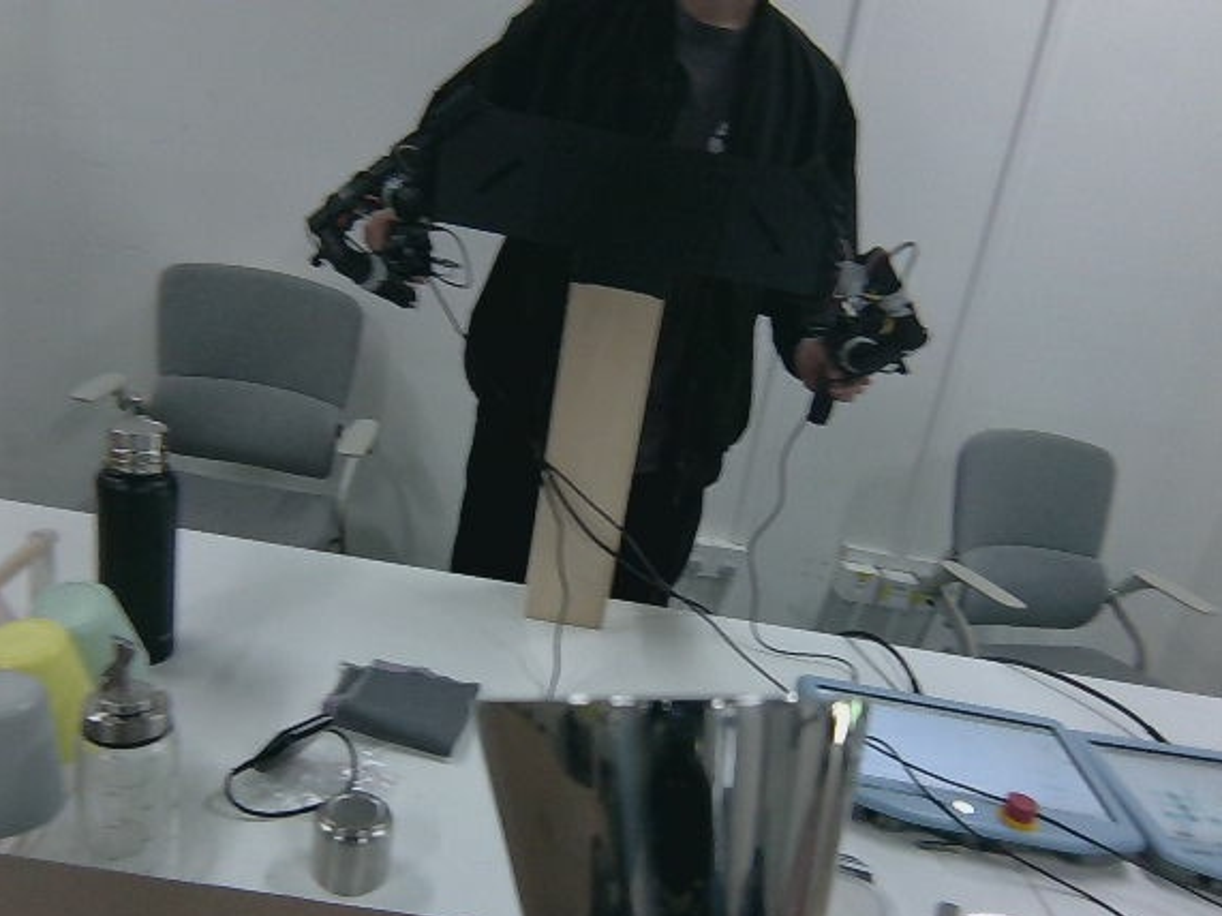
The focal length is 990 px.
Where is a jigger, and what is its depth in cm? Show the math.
Location: (670, 825)
Endpoints: (512, 862), (833, 862)
Size in pixels = 833 − 512 = 321 px
Real size ≈ 6.3 cm
Distance = focal length × real size / size in pixels = 990 × 6.3 / 321 = 19.4 cm
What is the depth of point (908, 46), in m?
2.228
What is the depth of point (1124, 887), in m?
0.900
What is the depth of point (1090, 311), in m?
2.456
